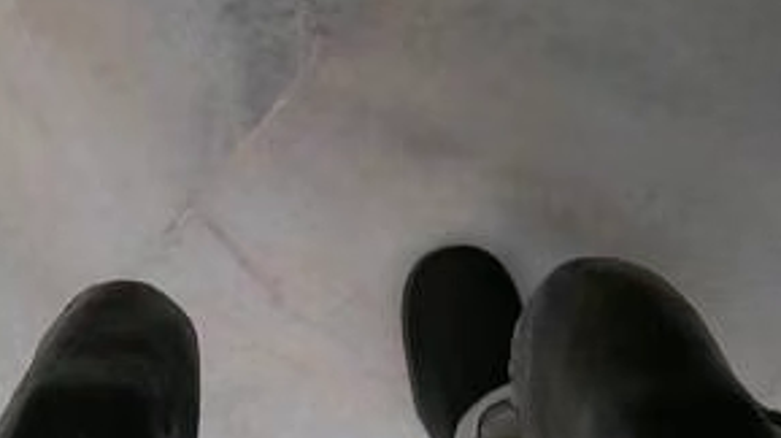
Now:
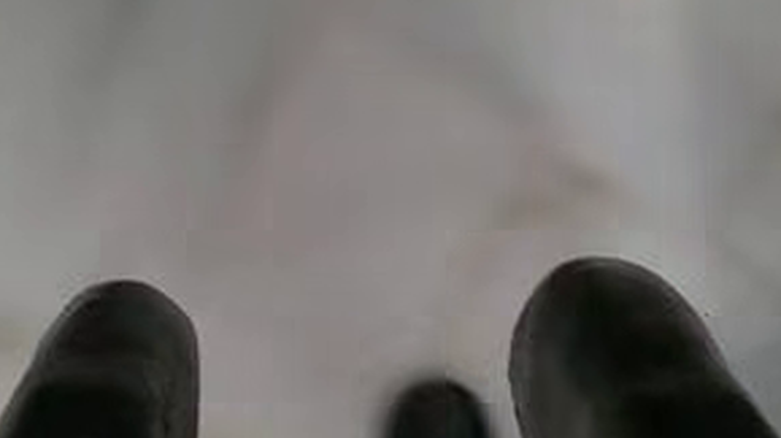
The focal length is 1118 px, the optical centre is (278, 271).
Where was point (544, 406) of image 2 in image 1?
on the gripper
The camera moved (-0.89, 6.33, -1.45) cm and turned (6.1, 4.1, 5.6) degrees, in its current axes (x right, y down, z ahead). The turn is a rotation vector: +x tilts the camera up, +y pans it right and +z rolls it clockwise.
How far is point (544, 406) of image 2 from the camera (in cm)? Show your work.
Same point in image 1: it moves with the camera, so can't triangulate
Depth by eye ≈ 9.2 cm
